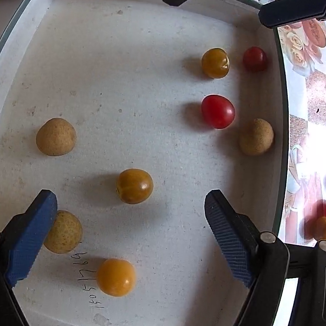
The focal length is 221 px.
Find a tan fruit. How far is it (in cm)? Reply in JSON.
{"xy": [56, 136], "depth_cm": 12.7}
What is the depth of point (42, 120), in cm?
15.3
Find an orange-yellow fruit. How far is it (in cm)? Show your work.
Pixel: (135, 186)
Edges: (116, 186), (153, 186)
Span in pixels = 153 - 116 = 37 px
Real span ~ 2.2 cm
Depth = focal length * real span / span in pixels = 221 * 2.2 / 37 = 13.1 cm
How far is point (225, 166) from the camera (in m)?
0.14
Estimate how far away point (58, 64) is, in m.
0.17
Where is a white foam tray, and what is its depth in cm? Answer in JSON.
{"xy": [92, 41], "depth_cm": 17.0}
